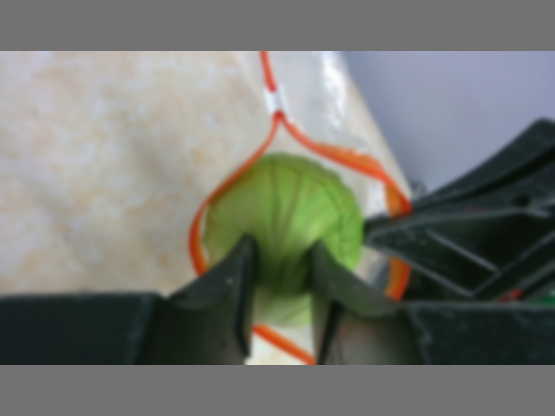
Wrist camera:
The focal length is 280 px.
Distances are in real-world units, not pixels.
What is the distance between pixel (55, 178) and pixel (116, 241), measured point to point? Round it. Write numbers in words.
Six centimetres
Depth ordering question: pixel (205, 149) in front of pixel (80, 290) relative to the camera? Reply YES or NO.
NO
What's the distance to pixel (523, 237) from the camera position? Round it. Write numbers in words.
Fifteen centimetres
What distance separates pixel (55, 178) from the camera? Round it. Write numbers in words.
Twenty-one centimetres
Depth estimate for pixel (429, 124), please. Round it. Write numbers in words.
Fifty-nine centimetres
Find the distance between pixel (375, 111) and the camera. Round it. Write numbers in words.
Sixty-four centimetres
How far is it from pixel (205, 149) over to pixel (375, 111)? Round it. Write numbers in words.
Forty-seven centimetres
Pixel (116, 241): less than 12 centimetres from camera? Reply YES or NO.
NO
